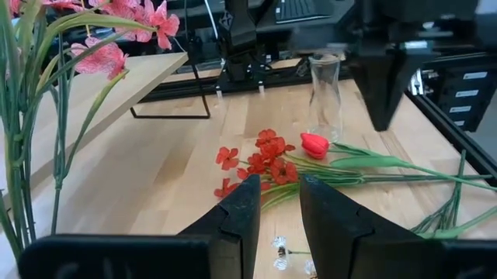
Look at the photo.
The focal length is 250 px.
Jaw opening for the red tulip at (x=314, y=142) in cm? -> 4.0 centimeters
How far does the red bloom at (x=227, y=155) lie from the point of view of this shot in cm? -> 38.7 centimeters
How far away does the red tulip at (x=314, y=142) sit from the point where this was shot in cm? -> 38.9 centimeters
